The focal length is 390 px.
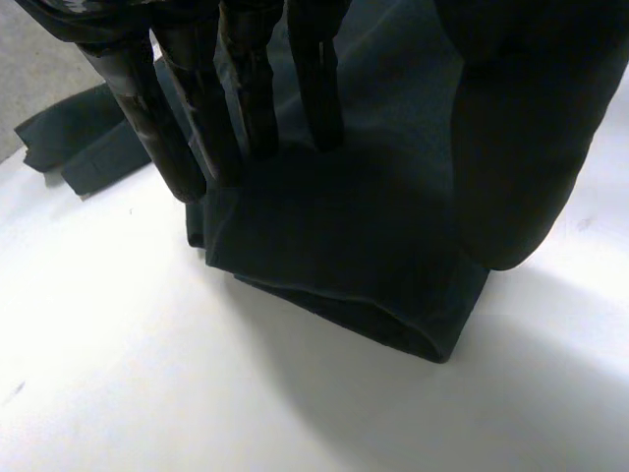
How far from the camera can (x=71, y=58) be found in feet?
2.082

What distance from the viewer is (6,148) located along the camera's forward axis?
62.1 cm

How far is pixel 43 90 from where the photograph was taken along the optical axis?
2.056ft

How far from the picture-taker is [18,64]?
0.597 meters

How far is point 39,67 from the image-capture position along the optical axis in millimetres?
614
